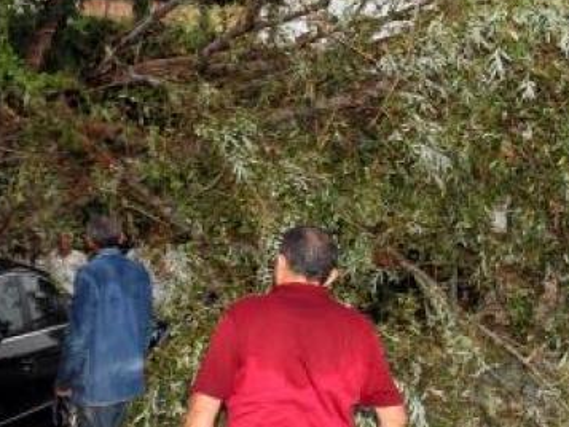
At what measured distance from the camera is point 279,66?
6279mm

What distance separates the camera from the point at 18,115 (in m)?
8.47

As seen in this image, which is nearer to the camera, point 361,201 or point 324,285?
point 324,285

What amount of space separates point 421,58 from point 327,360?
208cm

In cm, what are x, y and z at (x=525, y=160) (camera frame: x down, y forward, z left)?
(-26, 512, -117)

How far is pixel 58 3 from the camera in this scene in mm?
10911

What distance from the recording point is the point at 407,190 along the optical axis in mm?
5371

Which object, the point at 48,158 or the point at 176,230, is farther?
the point at 48,158

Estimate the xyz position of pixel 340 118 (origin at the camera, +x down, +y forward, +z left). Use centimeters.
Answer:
(-52, 562, -30)

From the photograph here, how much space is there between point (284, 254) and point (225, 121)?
7.31 ft

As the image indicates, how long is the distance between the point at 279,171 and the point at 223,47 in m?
2.02

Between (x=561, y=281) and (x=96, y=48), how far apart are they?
7.02 meters

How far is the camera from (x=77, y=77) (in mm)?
9203

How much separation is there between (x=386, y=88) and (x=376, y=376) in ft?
6.91

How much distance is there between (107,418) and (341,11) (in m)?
2.59

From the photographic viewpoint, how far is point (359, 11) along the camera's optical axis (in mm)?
5724

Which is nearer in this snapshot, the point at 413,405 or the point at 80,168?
the point at 413,405

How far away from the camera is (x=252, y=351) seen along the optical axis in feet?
11.3

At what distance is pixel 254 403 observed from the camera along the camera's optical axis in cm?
343

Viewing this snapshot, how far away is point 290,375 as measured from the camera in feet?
11.3

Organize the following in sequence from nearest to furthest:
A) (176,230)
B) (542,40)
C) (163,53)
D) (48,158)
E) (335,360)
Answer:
(335,360), (542,40), (176,230), (48,158), (163,53)

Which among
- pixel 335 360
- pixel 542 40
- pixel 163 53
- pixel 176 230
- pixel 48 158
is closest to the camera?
pixel 335 360

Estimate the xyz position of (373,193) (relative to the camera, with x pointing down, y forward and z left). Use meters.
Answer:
(-0.10, 5.27, -0.45)
